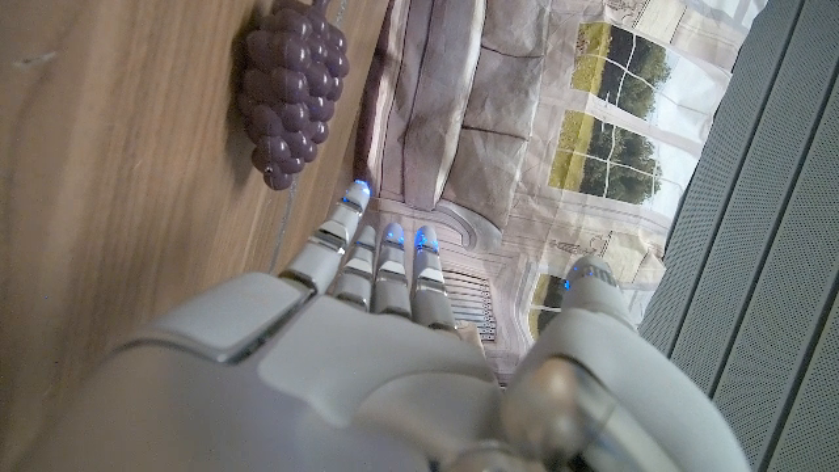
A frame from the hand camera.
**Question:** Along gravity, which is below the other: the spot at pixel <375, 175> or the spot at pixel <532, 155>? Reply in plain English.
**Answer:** The spot at pixel <375, 175> is lower.

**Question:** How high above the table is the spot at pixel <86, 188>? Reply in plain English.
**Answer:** It's 0.0 centimetres up.

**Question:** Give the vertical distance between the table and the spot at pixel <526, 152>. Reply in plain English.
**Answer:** Its height is 36.1 centimetres.

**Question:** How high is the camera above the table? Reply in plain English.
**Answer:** It's 11.8 centimetres up.

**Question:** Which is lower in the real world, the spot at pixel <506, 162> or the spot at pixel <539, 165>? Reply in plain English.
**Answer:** It's the spot at pixel <506, 162>.

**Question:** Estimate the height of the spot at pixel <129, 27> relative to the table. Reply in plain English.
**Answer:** Its height is 0.0 centimetres.

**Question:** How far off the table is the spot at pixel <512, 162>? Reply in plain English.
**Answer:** Its height is 34.2 centimetres.

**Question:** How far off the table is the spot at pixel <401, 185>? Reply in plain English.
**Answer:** It's 12.8 centimetres up.

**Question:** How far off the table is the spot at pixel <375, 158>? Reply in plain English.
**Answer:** Its height is 6.2 centimetres.

